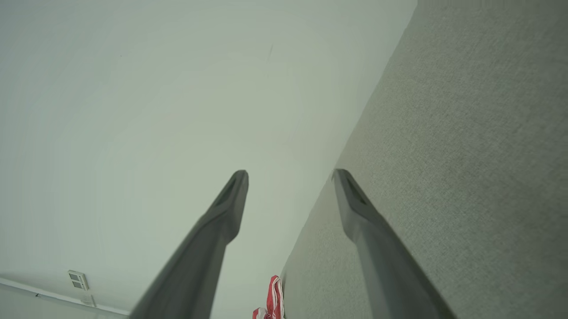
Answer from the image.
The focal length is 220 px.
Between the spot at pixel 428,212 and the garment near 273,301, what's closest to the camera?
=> the spot at pixel 428,212
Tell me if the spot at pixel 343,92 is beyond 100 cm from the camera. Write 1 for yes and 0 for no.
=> 0
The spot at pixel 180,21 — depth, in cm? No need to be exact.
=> roughly 48 cm
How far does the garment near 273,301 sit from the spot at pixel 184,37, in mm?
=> roughly 669 mm
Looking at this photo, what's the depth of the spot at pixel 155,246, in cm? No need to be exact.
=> roughly 79 cm
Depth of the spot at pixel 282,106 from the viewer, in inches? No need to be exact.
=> roughly 23 in
